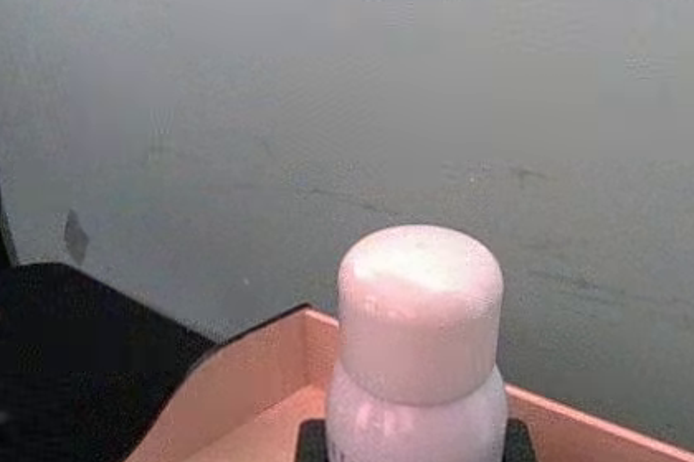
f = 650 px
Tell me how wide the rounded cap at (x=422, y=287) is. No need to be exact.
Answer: To fit around the rounded cap at (x=422, y=287), the fingers should spread 3 centimetres.
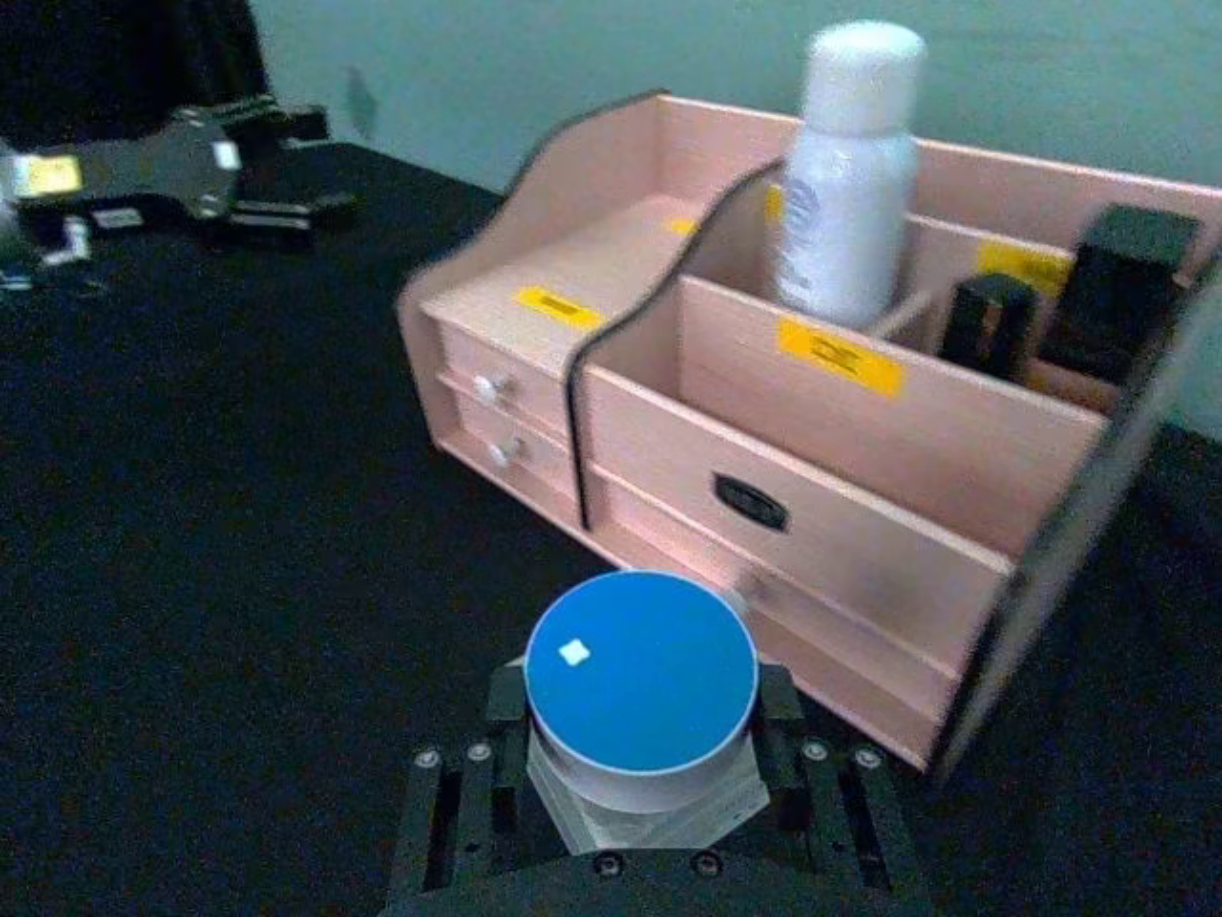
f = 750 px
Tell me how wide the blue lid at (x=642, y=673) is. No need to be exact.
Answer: To fit around the blue lid at (x=642, y=673), the fingers should spread 5 centimetres.
